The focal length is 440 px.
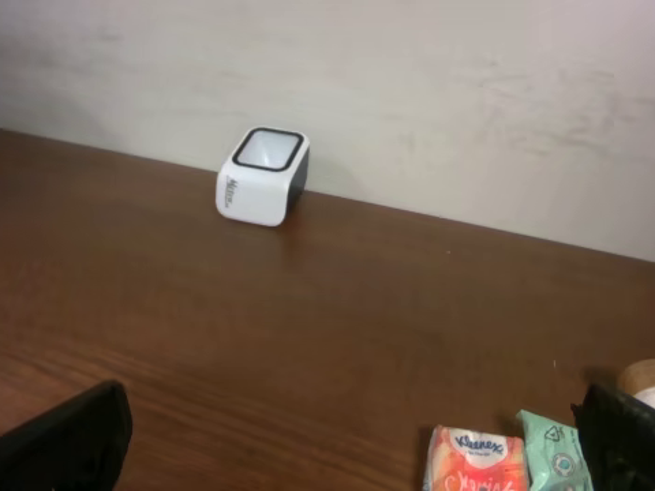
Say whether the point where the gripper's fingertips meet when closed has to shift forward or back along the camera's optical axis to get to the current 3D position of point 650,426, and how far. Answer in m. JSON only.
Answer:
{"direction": "back", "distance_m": 0.024}

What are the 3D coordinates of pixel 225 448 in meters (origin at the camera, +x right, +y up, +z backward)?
(-0.063, -0.126, -0.278)

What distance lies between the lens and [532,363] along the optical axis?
366mm

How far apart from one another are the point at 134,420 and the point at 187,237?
24.7 centimetres

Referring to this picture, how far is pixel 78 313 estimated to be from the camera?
379 mm

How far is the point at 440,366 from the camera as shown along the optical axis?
0.35 m

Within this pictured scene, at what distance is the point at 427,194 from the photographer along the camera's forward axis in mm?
607

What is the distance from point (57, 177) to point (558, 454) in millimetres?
663

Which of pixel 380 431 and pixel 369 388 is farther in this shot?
pixel 369 388

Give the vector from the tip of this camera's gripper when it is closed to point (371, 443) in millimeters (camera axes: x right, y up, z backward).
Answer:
(25, -95, -192)

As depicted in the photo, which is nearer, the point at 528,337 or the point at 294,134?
the point at 528,337

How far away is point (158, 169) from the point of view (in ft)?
2.24

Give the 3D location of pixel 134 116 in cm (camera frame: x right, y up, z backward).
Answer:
(-29.9, 20.1, -69.9)

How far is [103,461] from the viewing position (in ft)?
0.29

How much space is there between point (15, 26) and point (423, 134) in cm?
64.5

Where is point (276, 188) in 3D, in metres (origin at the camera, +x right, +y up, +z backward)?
(-0.059, 0.066, -0.523)

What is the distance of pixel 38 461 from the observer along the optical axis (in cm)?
7.1

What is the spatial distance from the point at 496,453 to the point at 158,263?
349 mm

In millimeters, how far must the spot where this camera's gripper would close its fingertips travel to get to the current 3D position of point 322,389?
241

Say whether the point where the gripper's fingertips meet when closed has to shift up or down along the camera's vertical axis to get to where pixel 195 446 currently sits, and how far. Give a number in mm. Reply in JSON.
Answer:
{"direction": "down", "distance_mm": 90}

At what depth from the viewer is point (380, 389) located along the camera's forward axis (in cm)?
32.9

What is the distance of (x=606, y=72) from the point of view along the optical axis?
0.48 meters

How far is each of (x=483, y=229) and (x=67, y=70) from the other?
2.204ft

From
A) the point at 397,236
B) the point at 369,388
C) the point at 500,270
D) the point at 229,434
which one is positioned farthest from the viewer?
the point at 397,236

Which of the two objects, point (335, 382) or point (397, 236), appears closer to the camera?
point (335, 382)

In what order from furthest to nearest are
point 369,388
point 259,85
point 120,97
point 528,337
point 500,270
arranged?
point 120,97, point 259,85, point 500,270, point 528,337, point 369,388

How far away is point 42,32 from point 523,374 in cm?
80.0
